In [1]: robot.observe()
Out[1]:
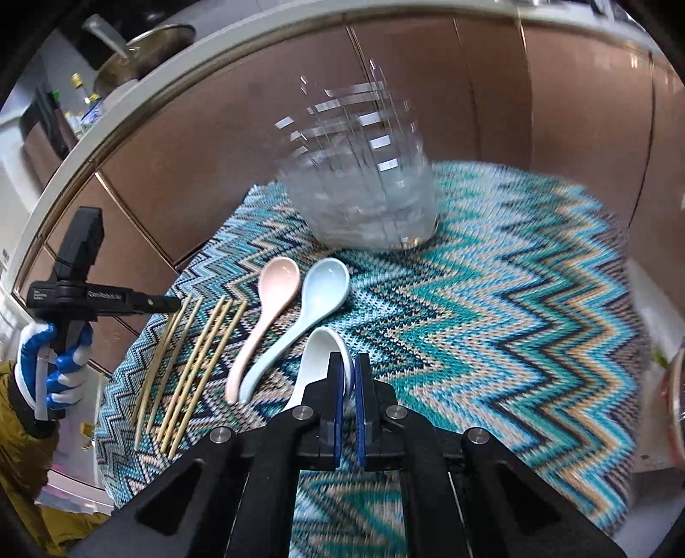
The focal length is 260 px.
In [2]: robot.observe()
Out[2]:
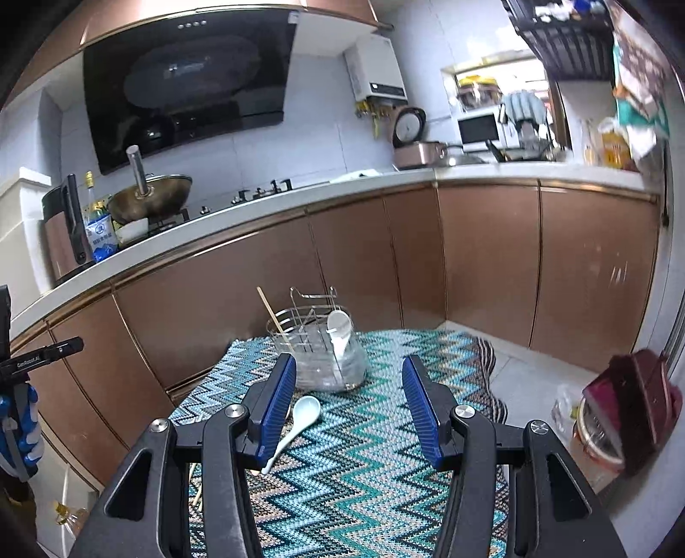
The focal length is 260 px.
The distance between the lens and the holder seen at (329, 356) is 400 millimetres.
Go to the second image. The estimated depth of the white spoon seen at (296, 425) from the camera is 371 millimetres.
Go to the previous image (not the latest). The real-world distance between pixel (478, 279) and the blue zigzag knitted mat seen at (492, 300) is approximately 23 millimetres.
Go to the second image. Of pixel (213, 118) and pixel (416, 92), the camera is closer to pixel (213, 118).
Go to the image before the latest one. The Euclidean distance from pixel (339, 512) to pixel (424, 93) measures 712 millimetres.
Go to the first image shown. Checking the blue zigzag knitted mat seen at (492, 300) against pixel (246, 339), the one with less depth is the blue zigzag knitted mat seen at (492, 300).
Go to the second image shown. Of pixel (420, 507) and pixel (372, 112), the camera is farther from pixel (372, 112).
